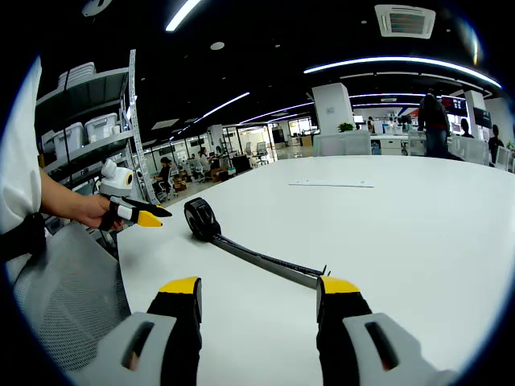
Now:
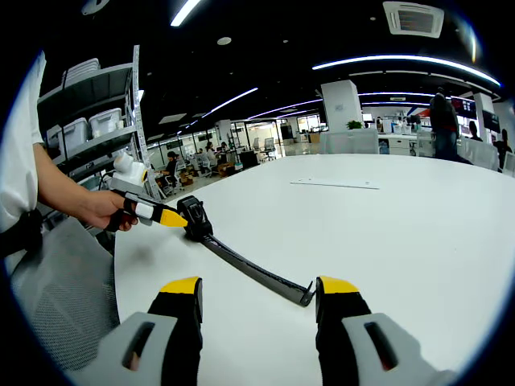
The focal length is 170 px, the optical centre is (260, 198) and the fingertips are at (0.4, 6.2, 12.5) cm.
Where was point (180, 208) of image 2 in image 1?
[188, 210]
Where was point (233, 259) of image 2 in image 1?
[246, 254]
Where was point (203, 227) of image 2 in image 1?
[213, 227]
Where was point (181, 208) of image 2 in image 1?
[189, 210]
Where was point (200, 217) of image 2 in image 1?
[209, 218]
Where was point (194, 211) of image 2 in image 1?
[203, 212]
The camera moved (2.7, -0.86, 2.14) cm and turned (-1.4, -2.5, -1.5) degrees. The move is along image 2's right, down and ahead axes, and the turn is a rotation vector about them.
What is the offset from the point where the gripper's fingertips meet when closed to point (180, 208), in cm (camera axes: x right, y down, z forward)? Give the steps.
Match in image 1: (188, 210)
Lens distortion: too large to triangulate
Depth by eye ≈ 32.2 cm
Right of the camera ≈ -16.5 cm
Down from the camera ≈ 2.2 cm
From the fingertips = (right, down, depth) − fingertips = (-16.5, 2.2, 32.2) − (0.4, 6.2, 12.5) = (-16.9, -4.0, 19.7) cm
If I closed now, would that point be between the fingertips? no
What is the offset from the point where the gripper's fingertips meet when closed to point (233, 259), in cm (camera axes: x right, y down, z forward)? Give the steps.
Match in image 1: (246, 254)
Lens distortion: small
With the camera's turn undone = (246, 254) rotated by (1.4, 2.5, 1.5) degrees = (252, 249)
Shift in x = 252 − 233 = 19 px
Pixels from centre = 252 − 260 = -8 px
Depth = (focal length × move right − pixels from centre × move ahead) ÷ shift = (170 × 2.7 − (-8) × 2.14) ÷ 19 = (459 − (-17.12)) ÷ 19 = 476.12 ÷ 19 = 25.1 cm
Right of the camera ≈ -4.2 cm
Down from the camera ≈ 9.5 cm
From the fingertips = (right, down, depth) − fingertips = (-4.2, 9.5, 25.1) − (0.4, 6.2, 12.5) = (-4.6, 3.3, 12.6) cm
If I closed now, would that point be between the fingertips? no
